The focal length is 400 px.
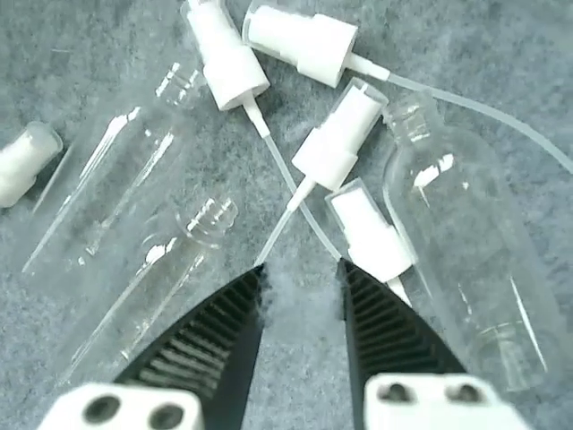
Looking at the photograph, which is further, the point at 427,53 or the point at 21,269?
the point at 21,269

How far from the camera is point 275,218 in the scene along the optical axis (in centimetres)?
19.0

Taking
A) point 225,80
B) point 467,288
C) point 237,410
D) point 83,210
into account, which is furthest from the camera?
point 83,210

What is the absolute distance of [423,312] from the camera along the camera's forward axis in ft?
0.619

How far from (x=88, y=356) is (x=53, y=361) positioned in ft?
0.078

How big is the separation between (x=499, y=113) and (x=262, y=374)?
16.5 cm

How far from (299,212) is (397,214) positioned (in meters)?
0.044

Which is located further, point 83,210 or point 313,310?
point 83,210

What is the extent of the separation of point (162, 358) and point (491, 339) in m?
0.158

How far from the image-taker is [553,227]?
0.171m

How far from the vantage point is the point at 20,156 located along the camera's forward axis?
0.186 m

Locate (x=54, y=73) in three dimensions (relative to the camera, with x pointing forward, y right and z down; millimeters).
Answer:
(193, -111, -67)

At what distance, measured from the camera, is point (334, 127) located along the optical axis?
161mm

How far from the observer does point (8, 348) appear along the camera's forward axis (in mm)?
236

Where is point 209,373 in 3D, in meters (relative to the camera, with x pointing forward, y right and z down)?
(0.087, -0.016, 0.034)

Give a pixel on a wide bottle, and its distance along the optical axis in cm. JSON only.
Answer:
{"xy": [466, 242], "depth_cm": 17.8}

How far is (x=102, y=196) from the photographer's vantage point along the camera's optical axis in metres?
0.203

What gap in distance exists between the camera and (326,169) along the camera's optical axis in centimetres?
16.3
